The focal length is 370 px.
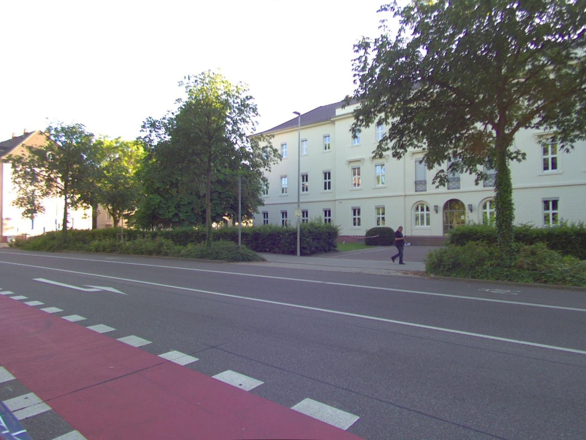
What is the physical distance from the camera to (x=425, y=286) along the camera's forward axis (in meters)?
9.87

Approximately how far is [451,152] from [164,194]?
2603 centimetres

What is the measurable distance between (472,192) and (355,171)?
11142 millimetres

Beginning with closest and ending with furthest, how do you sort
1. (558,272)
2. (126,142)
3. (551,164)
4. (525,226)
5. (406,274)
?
(558,272) → (406,274) → (525,226) → (551,164) → (126,142)

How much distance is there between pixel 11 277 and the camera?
11.5 metres

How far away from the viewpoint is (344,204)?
38.3m

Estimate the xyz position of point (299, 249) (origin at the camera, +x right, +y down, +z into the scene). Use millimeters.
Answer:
(349, 1749, 22062)

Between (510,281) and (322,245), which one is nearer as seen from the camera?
(510,281)

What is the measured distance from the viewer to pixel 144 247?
21815 millimetres

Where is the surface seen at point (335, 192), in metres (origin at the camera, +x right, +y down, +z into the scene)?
(4.54, -2.85, 39.09)

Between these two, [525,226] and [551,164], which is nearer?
[525,226]

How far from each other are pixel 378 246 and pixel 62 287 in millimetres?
24527

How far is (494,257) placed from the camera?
11767 mm

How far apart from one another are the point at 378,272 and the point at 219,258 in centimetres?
817

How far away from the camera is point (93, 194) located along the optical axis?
97.4ft

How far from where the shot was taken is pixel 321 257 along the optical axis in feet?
71.6

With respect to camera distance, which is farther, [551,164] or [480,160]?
[551,164]

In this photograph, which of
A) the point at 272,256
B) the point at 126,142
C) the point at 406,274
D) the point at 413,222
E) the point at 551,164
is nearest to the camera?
the point at 406,274

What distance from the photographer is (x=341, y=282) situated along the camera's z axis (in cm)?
1065

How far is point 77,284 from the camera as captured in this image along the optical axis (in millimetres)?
9865

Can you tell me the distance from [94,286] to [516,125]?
1480cm

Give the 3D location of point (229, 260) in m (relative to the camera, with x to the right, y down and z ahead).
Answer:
(-3.12, 1.92, 17.91)

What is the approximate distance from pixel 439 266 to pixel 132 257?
692 inches
